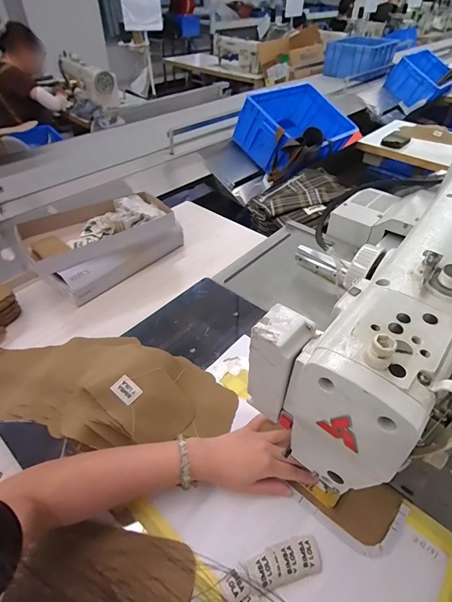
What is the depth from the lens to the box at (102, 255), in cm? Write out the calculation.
Edges: (34, 272), (167, 206)
True span across the line of sight ~ 34.2 cm
Span in the image = sqrt((167 - 34)**2 + (272 - 206)**2) = 148 px
Focal length ~ 340 px
Distance = focal length * true span / span in the image = 340 * 34.2 / 148 = 78.6 cm
